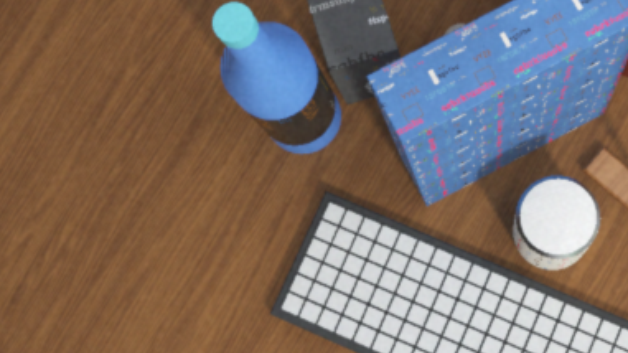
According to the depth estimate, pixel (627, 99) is 104 cm from the camera.
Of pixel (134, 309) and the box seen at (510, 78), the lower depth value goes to the box seen at (510, 78).
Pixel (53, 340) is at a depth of 109 cm.
